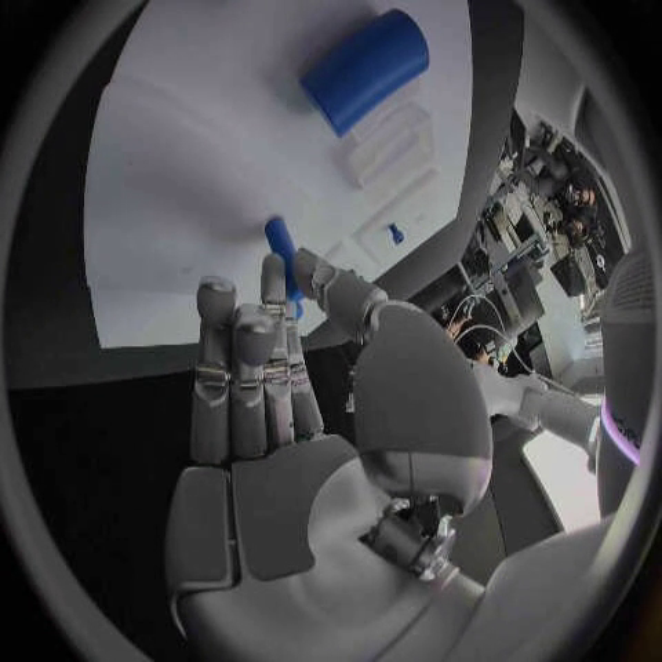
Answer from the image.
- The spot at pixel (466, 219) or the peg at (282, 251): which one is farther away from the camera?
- The spot at pixel (466, 219), it's more distant.
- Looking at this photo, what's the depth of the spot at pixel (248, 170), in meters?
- Depth: 0.091 m.
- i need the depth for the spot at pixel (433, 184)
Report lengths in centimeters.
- 17.2 cm.
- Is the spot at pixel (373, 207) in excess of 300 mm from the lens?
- no
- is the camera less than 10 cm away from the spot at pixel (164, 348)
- no
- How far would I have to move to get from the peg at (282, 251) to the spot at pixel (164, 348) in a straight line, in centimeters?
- That's roughly 21.6 cm.
